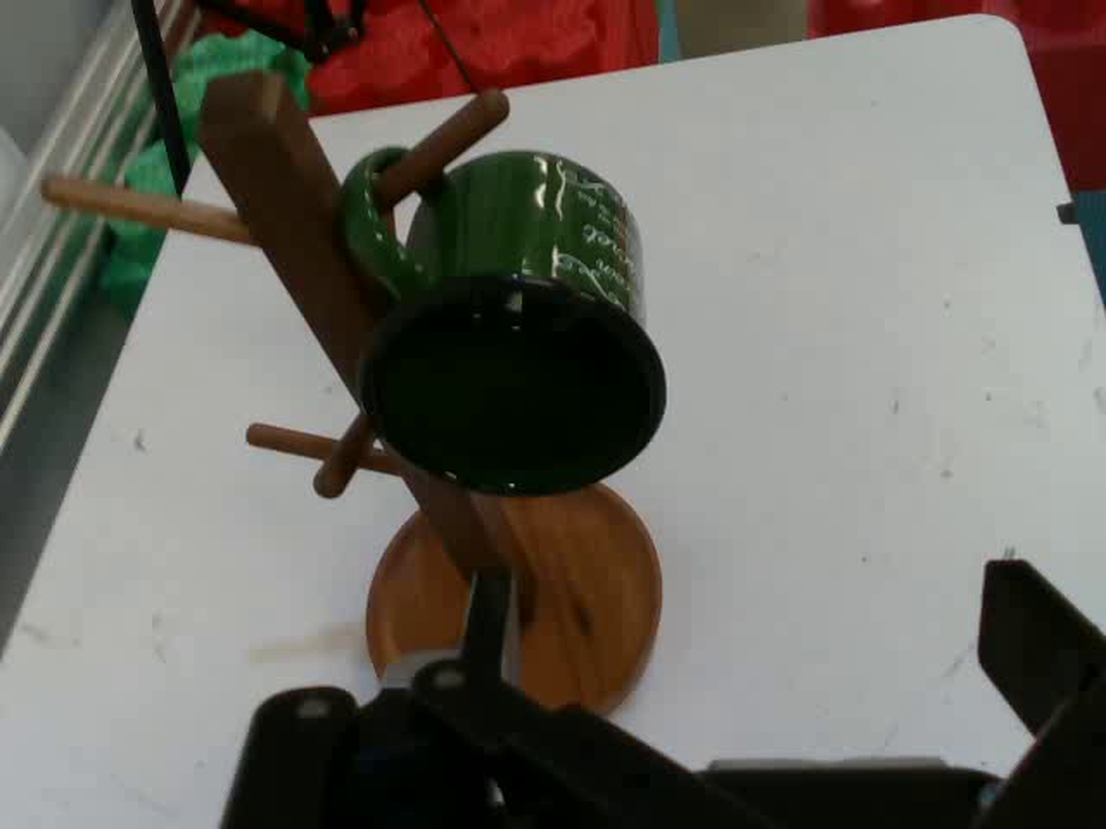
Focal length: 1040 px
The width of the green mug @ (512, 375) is 7.8 cm.
